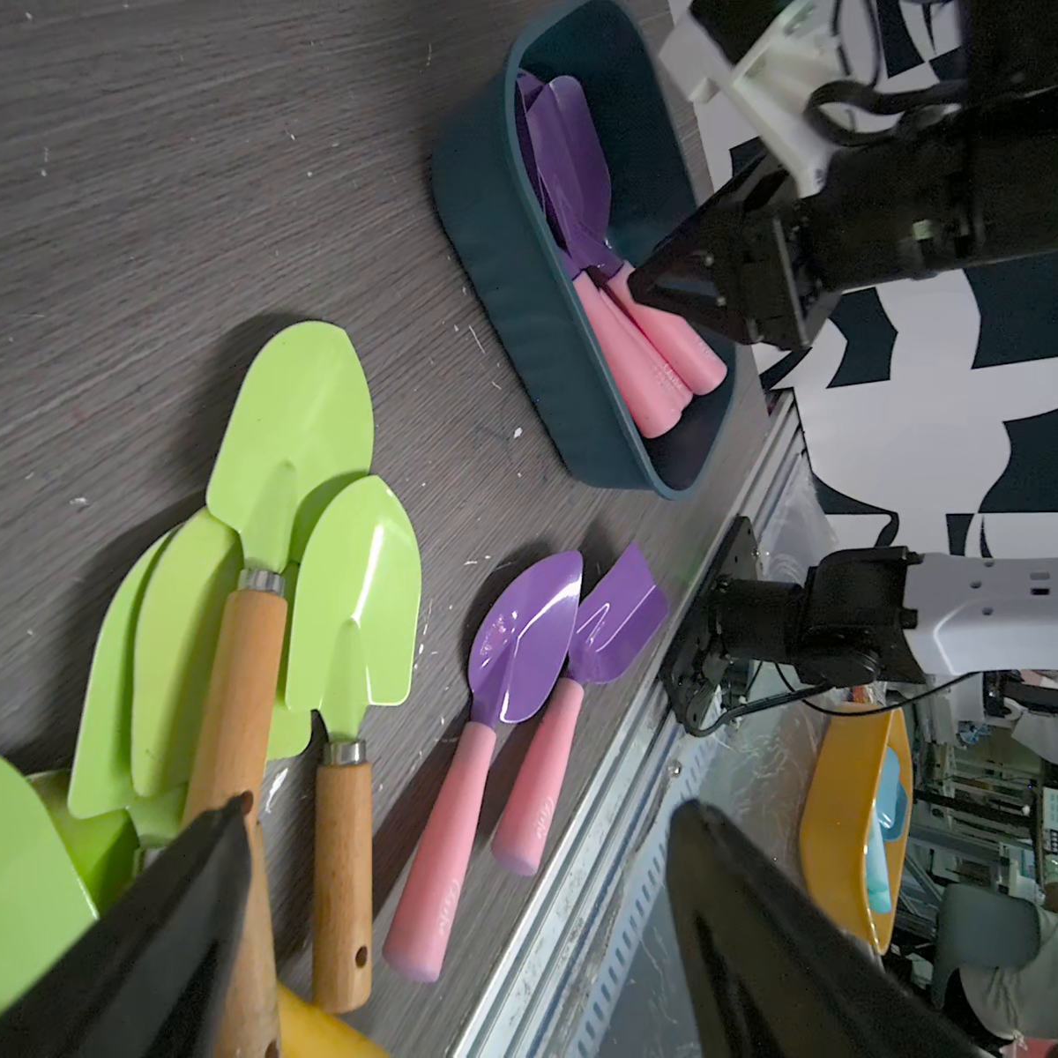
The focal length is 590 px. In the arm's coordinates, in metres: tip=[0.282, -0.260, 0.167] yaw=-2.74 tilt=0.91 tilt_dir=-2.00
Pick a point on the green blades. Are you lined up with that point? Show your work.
Green blades: pixel (290, 430)
Going straight down, the gripper lands at: (165, 706)
Error right in the image ≈ 0.047 m
Error up in the image ≈ 0.093 m
Image right, in the arm's axes = (cos(yaw), sin(yaw)) = (cos(-2.74), sin(-2.74)) = (-0.920, -0.391)
Image up, in the arm's axes = (-sin(yaw), cos(yaw)) = (0.391, -0.920)
Move = error right × image right + error up × image up = 0.047 × (-0.920, -0.391) + 0.093 × (0.391, -0.920) = (-0.007, -0.104) m
Goal = tip + move = (0.282, -0.260) + (-0.007, -0.104) = (0.275, -0.364) m
Distance to move = √((-0.007)² + (-0.104)²) = 0.104 m
Lined up (within 0.02 m)? 0.104 ≥ 0.02, so no
